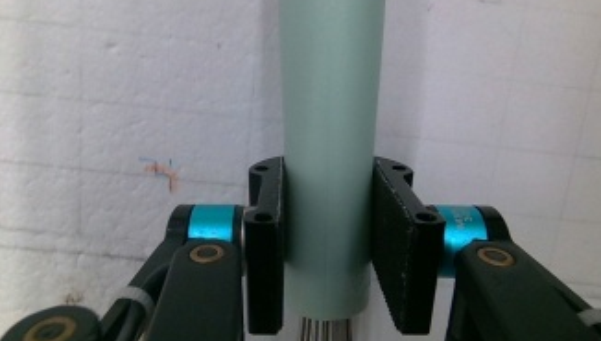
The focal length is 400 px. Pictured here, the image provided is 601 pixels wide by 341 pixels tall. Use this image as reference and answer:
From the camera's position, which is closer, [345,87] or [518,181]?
[345,87]

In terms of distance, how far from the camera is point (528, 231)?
123 mm

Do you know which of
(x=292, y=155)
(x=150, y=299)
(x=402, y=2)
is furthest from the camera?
(x=402, y=2)

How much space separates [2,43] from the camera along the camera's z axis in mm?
103

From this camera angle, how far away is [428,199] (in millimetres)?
119

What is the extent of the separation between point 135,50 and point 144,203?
0.042 m

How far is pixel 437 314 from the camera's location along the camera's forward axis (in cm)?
11.4

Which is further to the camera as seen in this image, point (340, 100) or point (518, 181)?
point (518, 181)

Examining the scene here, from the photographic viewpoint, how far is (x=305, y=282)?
0.090 m

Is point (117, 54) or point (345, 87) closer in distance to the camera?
point (345, 87)

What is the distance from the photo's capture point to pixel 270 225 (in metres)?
0.069

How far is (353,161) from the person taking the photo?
0.085 meters

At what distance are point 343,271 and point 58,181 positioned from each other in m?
0.083

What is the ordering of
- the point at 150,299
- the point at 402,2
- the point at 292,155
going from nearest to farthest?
the point at 150,299, the point at 292,155, the point at 402,2

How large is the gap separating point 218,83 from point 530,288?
3.36 inches

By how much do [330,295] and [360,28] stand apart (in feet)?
0.188

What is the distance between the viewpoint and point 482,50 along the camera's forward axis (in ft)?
0.368

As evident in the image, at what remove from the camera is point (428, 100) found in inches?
4.47

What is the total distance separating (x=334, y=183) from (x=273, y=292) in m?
0.026

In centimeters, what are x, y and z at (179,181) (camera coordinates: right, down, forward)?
(-3.4, 0.3, 11.3)

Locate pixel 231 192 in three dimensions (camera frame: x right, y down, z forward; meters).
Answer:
(-0.020, 0.006, 0.115)

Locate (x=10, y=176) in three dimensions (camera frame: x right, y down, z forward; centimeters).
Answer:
(-8.2, 0.2, 10.9)
